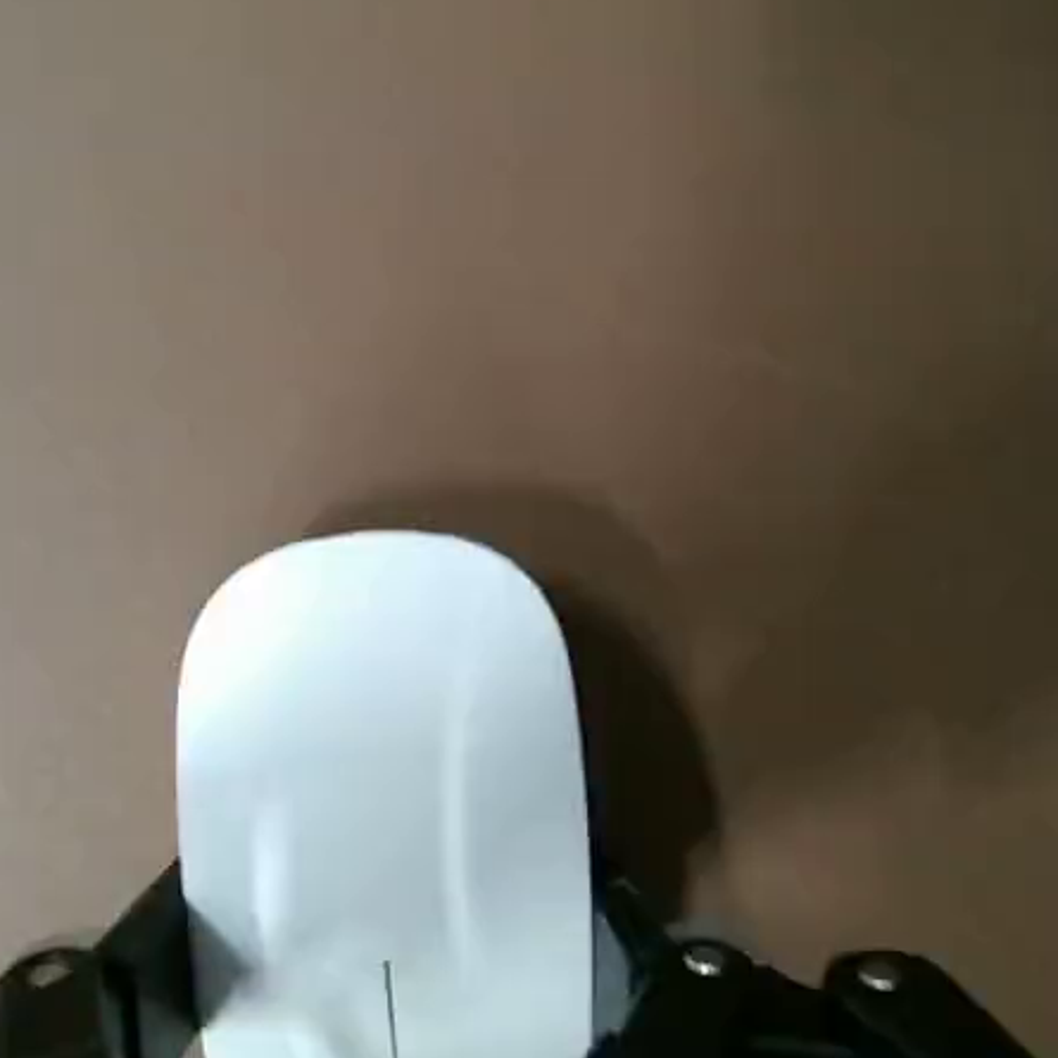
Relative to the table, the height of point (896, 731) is 0.0 centimeters.
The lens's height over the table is 14.3 centimeters.
